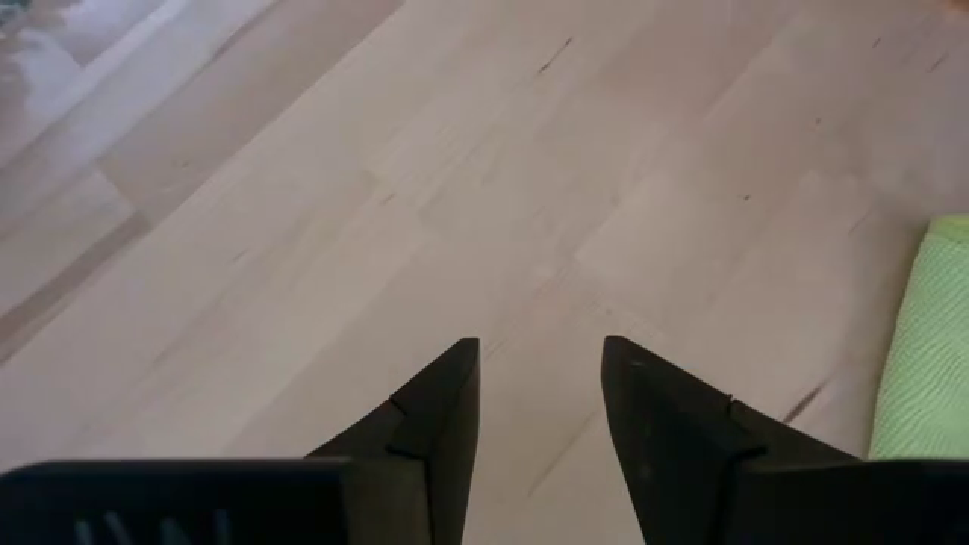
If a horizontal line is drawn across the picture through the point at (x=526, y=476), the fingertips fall above it.
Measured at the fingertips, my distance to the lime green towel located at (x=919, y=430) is 0.150 meters.
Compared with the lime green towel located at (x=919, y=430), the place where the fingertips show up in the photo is higher.
